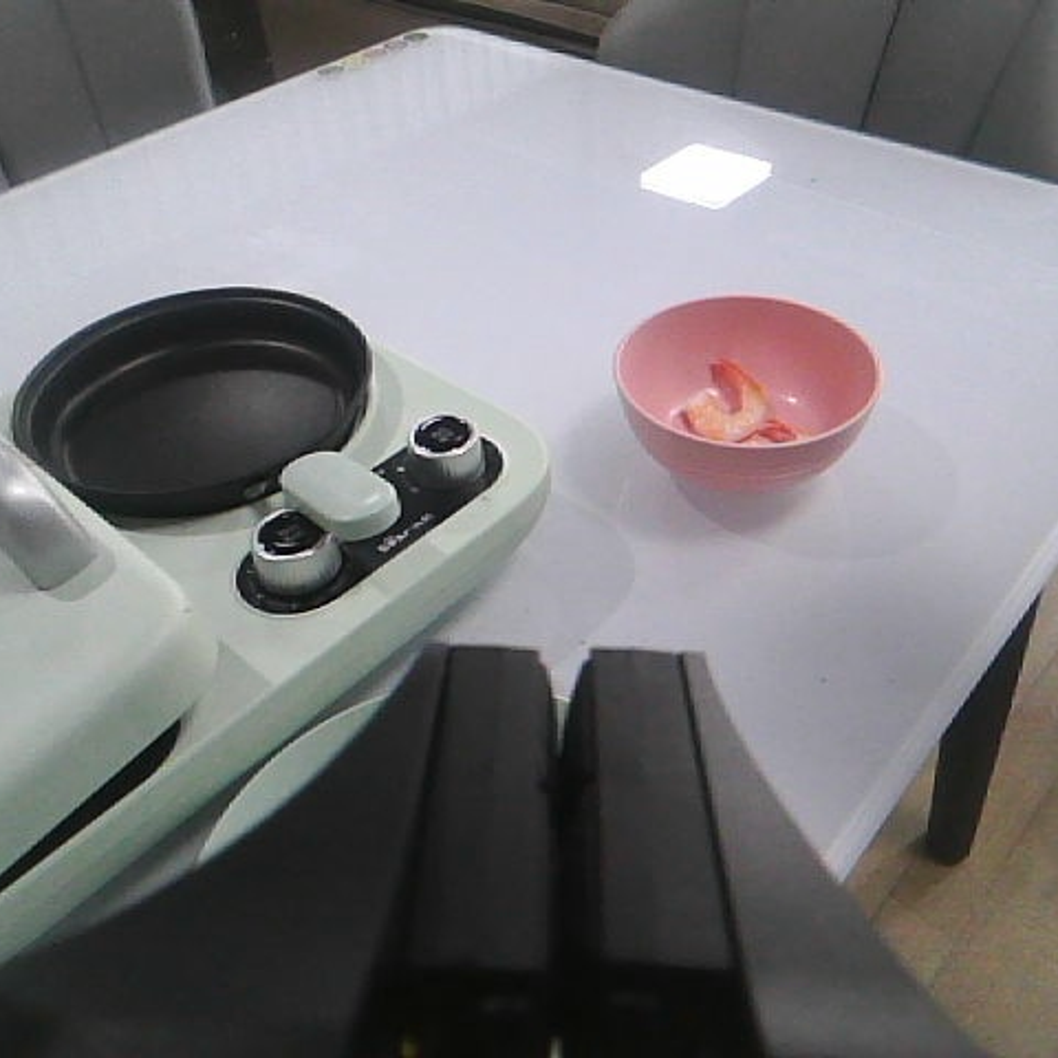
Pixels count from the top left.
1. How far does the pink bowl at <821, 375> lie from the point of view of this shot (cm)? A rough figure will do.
Approximately 59 cm.
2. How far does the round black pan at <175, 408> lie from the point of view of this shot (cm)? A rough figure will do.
Approximately 55 cm.
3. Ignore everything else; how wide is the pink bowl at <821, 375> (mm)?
Approximately 127 mm.
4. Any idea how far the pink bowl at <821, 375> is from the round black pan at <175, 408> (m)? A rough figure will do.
Approximately 0.34 m.
